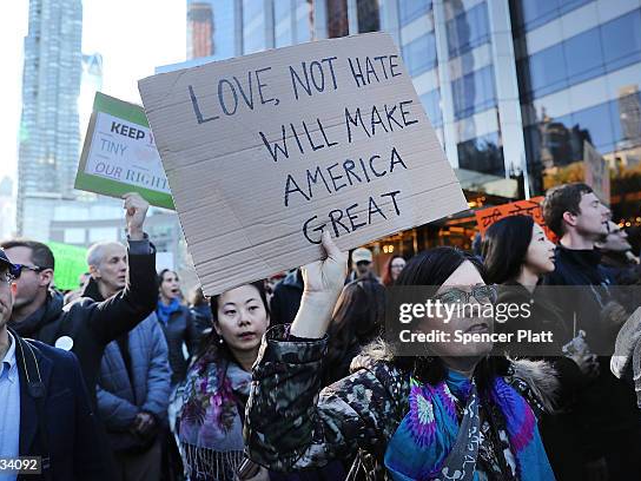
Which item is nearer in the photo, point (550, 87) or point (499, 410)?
point (499, 410)

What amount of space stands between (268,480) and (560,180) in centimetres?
2168

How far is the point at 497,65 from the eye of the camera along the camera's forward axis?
22172 millimetres

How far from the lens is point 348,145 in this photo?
1.62 metres

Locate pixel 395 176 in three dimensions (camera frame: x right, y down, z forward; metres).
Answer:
(0.23, -0.20, 1.63)

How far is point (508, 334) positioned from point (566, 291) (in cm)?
67

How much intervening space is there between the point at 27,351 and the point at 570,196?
3183 mm

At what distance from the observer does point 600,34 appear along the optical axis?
1995 centimetres

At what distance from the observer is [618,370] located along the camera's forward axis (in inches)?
85.4

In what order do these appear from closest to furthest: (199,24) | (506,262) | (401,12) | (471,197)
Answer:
(506,262), (471,197), (401,12), (199,24)

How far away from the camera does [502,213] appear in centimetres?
648

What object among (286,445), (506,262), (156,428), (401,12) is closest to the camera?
(286,445)

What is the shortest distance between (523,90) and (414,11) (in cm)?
662

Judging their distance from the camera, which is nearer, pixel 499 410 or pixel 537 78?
pixel 499 410

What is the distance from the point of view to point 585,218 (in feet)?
10.9

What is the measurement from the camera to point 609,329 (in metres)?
2.69

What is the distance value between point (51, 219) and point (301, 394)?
7169 cm

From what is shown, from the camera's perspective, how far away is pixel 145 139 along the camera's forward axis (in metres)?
3.29

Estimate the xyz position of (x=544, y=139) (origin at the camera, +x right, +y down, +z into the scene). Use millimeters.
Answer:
(9258, -4155, 21672)

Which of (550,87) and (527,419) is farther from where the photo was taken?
(550,87)

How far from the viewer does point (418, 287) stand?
1.72 meters

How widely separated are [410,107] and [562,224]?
7.01 feet

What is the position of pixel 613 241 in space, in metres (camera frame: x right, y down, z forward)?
(2.54, 0.01, 4.57)
